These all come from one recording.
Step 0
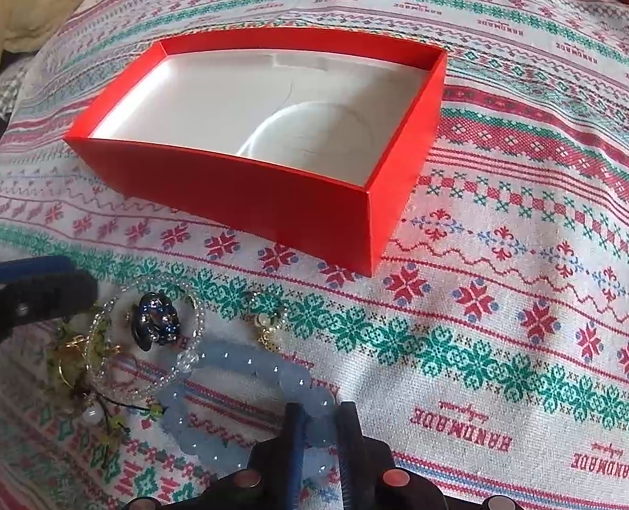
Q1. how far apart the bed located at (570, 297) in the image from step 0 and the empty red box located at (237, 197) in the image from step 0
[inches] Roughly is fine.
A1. 5

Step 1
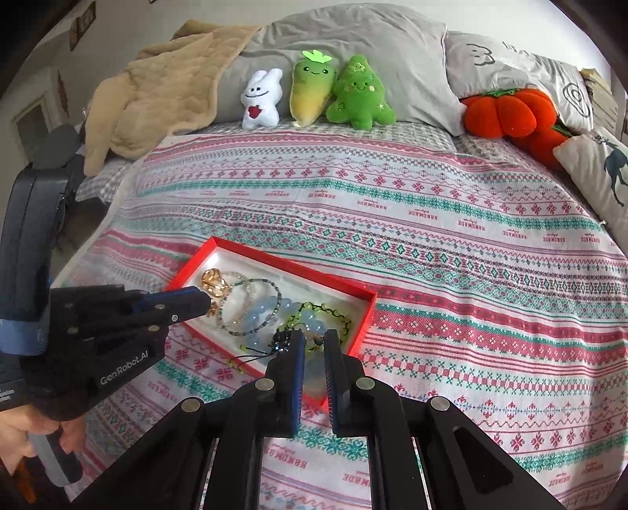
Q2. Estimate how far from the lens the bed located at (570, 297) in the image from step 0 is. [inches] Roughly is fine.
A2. 4

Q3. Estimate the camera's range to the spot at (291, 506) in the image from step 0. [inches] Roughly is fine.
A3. 2

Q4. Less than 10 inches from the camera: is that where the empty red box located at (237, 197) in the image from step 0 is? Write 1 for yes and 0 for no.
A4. 1

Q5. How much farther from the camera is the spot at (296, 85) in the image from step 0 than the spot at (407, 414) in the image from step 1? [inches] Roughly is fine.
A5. 3

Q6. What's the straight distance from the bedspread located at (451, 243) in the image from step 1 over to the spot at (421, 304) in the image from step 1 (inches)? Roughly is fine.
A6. 4

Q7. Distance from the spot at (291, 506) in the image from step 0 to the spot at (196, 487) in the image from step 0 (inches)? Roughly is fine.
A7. 2

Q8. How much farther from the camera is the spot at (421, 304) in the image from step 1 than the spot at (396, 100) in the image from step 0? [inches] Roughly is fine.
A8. 4

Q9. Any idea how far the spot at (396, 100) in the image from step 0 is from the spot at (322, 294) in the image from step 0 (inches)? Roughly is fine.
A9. 3

